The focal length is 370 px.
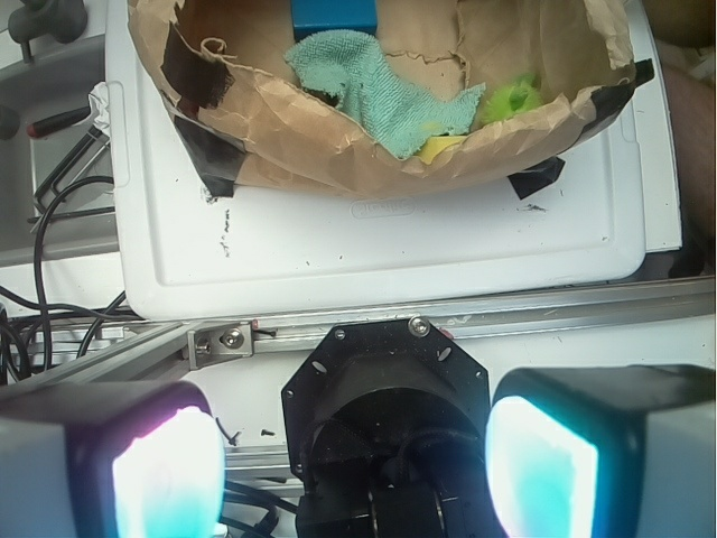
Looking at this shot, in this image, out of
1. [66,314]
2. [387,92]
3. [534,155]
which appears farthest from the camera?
[66,314]

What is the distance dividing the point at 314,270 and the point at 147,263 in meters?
0.14

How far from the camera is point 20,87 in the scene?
346 mm

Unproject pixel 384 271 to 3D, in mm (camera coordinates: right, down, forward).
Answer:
(35, -2, 291)

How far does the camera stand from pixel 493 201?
287 mm

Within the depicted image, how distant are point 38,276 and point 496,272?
41.4cm

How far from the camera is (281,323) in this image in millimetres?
301

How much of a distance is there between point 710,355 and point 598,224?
6.40 inches

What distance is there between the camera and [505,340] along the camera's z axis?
11.49 inches

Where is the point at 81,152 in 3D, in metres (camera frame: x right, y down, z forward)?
(-0.261, -0.122, 0.354)

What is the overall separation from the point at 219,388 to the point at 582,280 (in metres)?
0.31

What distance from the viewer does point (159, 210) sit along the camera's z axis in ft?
0.98

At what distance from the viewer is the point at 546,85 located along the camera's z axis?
249 millimetres

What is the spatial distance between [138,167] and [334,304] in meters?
0.20

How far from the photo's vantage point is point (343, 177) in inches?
7.06

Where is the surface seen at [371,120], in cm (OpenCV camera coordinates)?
(2.1, -10.7, 25.6)

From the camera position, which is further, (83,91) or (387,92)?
(83,91)

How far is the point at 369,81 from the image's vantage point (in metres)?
0.26

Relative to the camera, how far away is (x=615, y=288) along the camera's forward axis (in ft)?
0.94

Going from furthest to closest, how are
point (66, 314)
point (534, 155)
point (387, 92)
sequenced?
1. point (66, 314)
2. point (387, 92)
3. point (534, 155)

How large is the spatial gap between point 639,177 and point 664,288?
3.73 inches

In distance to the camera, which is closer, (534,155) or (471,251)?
(534,155)

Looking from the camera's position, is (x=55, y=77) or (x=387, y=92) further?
(x=55, y=77)
